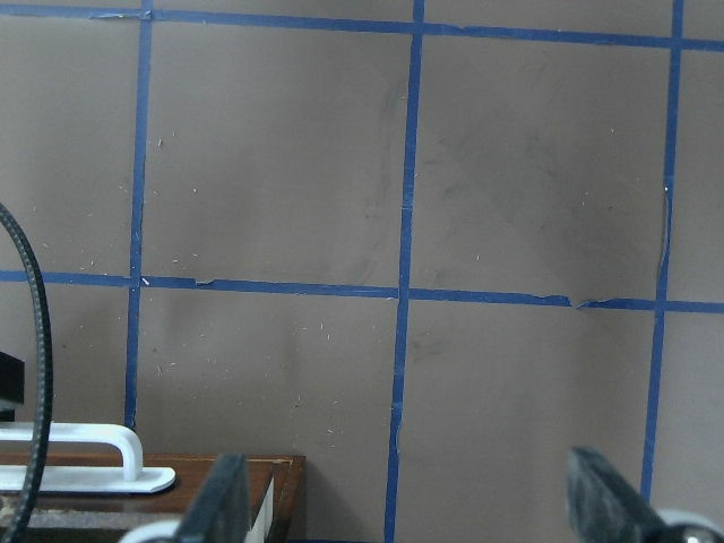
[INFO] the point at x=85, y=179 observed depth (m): 0.470
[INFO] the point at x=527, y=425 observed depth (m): 0.486
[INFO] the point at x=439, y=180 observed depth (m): 0.475
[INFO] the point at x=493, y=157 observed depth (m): 0.475
